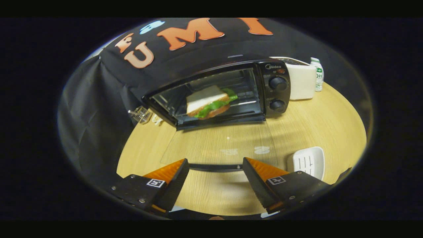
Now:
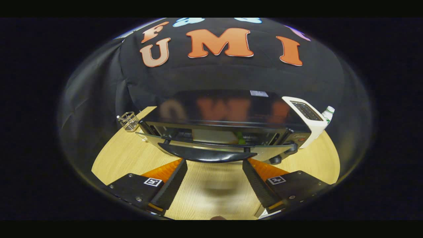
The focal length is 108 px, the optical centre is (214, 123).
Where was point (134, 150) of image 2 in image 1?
[150, 134]
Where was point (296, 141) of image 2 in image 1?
[277, 74]
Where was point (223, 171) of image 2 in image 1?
[226, 126]
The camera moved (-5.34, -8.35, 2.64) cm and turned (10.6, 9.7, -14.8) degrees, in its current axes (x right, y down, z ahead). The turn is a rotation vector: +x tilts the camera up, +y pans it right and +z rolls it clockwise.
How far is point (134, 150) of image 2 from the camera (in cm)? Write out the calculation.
Same point in image 1: (150, 134)
Lens distortion: too large to triangulate
Estimated depth ~ 35.0 cm
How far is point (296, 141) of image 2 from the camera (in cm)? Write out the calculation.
Same point in image 1: (277, 74)
Lens distortion: too large to triangulate
Estimated depth ~ 16.3 cm
